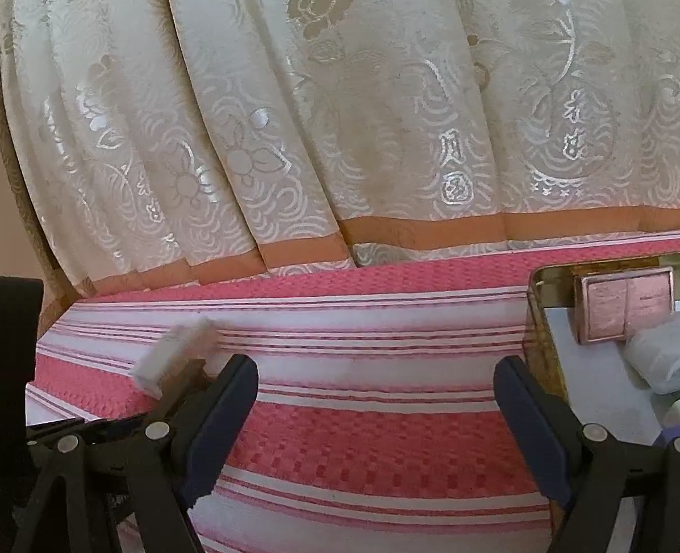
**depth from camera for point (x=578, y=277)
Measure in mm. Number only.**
174

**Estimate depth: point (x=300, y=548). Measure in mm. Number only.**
130

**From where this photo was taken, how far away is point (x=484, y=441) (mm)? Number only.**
158

